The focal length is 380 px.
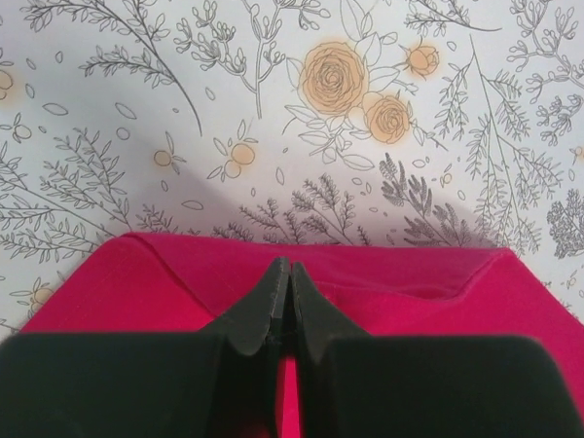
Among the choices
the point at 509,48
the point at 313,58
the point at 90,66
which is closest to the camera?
the point at 90,66

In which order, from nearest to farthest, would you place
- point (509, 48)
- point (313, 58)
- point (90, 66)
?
point (90, 66) < point (313, 58) < point (509, 48)

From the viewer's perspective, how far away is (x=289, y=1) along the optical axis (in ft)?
0.647

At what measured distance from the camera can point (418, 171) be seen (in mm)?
238

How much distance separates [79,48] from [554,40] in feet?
0.902

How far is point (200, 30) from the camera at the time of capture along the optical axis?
191 millimetres

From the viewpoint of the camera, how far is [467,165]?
9.64 inches

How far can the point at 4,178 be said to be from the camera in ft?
0.606

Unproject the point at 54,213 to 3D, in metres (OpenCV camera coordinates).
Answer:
(-0.122, -0.003, 0.194)

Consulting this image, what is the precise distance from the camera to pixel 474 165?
246 millimetres

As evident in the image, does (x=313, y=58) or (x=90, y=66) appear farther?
(x=313, y=58)

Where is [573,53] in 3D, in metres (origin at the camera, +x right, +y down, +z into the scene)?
(0.182, -0.107, 0.245)

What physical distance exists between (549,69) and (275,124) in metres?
0.182

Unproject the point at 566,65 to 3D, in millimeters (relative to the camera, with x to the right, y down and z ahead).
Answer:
(178, -99, 246)

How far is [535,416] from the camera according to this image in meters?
0.029

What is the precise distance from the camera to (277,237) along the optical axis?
0.741 feet

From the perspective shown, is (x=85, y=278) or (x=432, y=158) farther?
(x=432, y=158)

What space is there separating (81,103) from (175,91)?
1.79 inches

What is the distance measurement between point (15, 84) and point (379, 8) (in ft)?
0.617

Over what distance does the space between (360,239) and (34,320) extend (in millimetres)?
188

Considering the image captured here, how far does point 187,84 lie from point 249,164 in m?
0.052

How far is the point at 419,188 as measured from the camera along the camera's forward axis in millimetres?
241

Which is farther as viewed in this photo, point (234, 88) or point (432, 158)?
point (432, 158)
